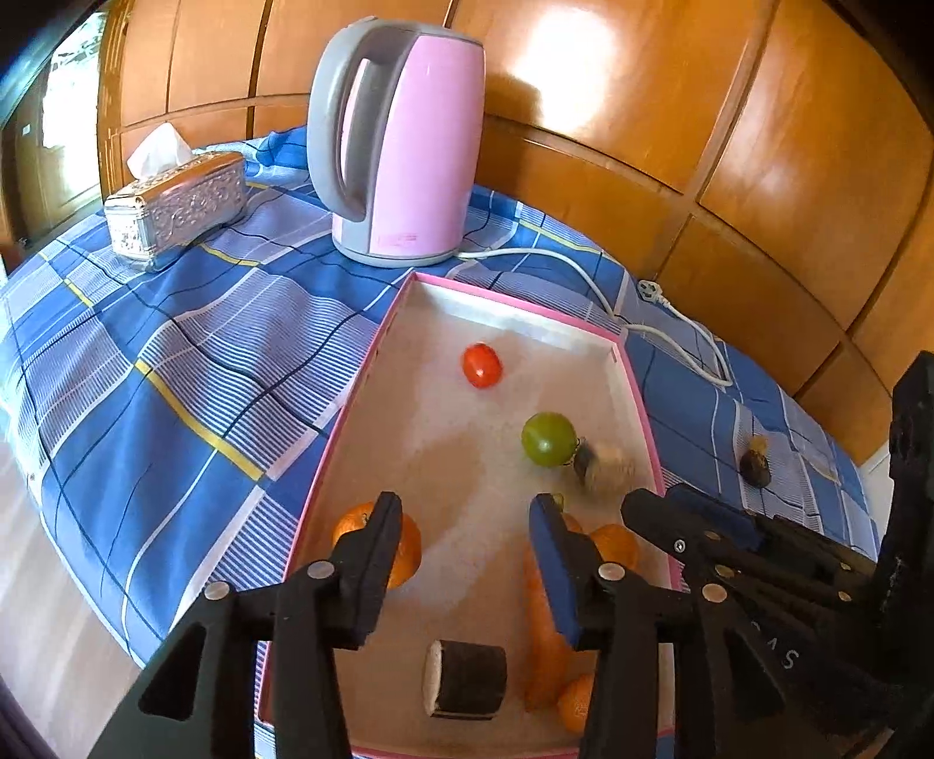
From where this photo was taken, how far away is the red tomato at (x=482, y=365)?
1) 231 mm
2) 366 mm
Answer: 1) 231 mm
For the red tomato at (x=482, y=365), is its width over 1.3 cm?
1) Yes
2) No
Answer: 1) Yes
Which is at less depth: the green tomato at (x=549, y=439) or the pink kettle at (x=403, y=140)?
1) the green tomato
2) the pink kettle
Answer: 1) the green tomato
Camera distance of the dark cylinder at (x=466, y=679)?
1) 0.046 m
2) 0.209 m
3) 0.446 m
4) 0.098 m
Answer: 4) 0.098 m
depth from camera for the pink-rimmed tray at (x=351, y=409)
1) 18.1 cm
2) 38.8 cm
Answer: 1) 18.1 cm
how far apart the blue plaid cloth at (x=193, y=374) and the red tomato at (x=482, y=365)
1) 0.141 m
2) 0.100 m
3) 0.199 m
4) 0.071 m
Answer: 3) 0.199 m
